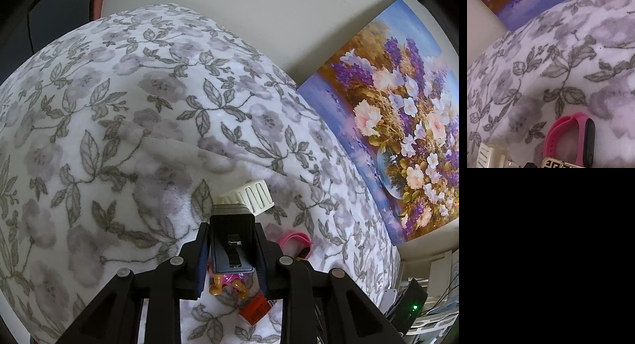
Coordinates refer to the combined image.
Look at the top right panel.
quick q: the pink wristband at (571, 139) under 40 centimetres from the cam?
Yes
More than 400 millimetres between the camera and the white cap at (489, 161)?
No
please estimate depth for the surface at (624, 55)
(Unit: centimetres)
It's about 16.0 centimetres away.
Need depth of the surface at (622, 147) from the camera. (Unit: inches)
The surface at (622, 147) sits about 4.6 inches away.
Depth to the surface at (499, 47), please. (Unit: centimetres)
39.7 centimetres from the camera.
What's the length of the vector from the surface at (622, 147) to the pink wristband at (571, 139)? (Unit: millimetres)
About 52 millimetres apart.
